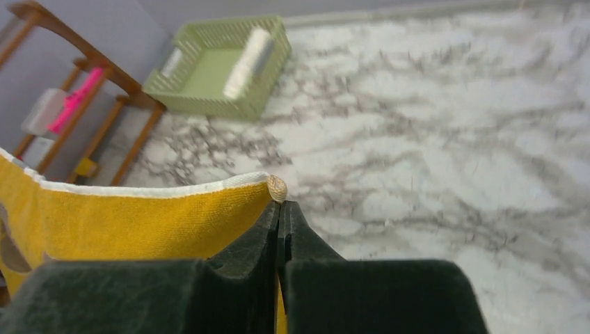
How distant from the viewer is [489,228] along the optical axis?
36.3 cm

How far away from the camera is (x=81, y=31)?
730 mm

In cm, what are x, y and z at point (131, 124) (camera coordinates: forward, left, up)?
(76.5, 42.3, 11.3)

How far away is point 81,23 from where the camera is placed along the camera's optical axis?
73.0cm

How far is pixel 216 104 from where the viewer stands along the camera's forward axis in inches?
22.74

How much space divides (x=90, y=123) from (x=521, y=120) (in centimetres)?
91.3

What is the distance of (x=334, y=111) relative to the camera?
0.535 metres

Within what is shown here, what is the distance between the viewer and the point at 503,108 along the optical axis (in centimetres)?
41.9

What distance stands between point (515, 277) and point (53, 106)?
0.823 meters

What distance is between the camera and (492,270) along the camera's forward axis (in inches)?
13.53

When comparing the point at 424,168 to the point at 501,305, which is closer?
the point at 501,305

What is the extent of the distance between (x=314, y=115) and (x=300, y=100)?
4.9cm

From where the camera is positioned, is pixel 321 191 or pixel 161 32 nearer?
pixel 321 191

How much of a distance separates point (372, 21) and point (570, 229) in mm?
472

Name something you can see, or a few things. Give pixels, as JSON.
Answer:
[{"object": "yellow cloth", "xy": [139, 223]}]

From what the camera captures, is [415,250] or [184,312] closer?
[184,312]

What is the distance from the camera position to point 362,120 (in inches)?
19.81

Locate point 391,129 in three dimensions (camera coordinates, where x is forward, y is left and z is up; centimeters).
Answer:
(47.5, -14.8, 6.2)
